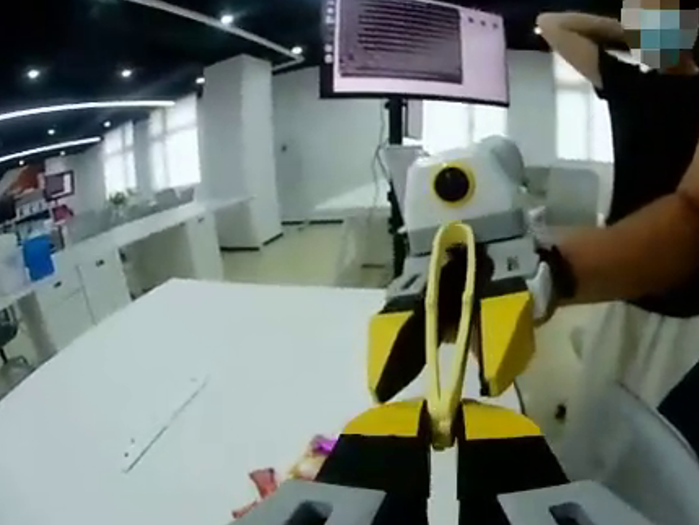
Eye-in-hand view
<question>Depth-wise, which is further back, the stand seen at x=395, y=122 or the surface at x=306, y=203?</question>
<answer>The surface at x=306, y=203</answer>
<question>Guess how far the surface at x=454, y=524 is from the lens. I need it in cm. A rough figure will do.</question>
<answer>30 cm</answer>
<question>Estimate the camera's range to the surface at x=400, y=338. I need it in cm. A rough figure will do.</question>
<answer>14 cm</answer>
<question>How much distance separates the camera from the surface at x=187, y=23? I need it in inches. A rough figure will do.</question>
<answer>116 in</answer>
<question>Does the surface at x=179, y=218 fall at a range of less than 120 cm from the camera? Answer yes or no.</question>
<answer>No</answer>
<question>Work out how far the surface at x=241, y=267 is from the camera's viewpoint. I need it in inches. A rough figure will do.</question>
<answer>146 in</answer>
